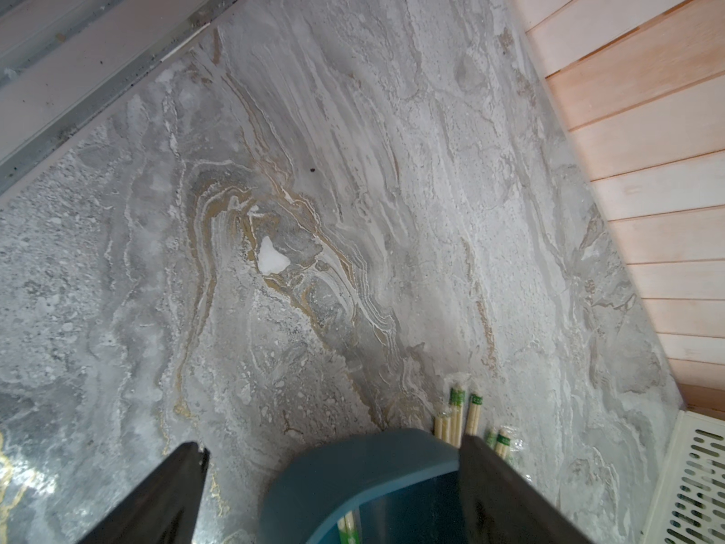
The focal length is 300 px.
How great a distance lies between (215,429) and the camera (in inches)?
6.24

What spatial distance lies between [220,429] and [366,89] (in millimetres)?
218

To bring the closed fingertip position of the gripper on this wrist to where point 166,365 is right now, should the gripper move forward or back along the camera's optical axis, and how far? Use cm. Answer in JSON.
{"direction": "forward", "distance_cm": 5.2}

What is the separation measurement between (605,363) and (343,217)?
0.381m

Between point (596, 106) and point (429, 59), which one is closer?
point (429, 59)

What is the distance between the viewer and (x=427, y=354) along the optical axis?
242mm

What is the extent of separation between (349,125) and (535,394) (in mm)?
295

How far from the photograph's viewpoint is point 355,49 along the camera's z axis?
0.205 m

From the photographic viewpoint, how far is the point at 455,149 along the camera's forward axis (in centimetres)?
25.6

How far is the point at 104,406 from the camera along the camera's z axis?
13.2 cm

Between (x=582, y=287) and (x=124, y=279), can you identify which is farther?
(x=582, y=287)

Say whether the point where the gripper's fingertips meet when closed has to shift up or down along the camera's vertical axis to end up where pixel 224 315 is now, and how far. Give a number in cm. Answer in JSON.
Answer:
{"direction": "up", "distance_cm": 3.0}

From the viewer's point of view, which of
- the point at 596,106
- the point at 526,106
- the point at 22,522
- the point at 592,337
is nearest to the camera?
the point at 22,522

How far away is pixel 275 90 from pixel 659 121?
36.9 cm

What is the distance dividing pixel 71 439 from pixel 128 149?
5.12 inches

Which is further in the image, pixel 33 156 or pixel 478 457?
pixel 33 156

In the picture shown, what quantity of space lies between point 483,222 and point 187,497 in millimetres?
266

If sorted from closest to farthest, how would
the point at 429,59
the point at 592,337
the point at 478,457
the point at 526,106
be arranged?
1. the point at 478,457
2. the point at 429,59
3. the point at 526,106
4. the point at 592,337

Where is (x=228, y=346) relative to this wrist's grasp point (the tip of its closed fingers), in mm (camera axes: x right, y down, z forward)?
(-65, -14, 69)

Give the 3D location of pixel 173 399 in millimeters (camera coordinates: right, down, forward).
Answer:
(-99, 62, 148)

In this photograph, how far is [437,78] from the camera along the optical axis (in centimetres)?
24.4

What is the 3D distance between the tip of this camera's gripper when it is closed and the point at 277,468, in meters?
0.111

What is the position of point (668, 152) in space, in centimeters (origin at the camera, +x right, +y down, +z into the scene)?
(30.3, -11.2, 34.4)

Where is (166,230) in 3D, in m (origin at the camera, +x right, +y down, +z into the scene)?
(-0.101, -0.020, 0.146)

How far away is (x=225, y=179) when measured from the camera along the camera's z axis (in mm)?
161

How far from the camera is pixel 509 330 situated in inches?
11.67

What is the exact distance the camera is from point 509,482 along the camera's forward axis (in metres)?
0.073
